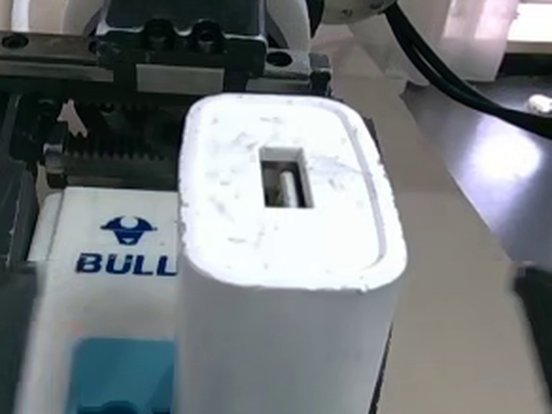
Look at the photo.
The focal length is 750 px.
Is there a white charger in this image?
Yes.
What's the 3D distance point (87, 25) to point (409, 131)? Round it.
13 cm.
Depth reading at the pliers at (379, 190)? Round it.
No pliers in view, so I can't say.
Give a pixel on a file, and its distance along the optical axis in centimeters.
I can't spot any file.
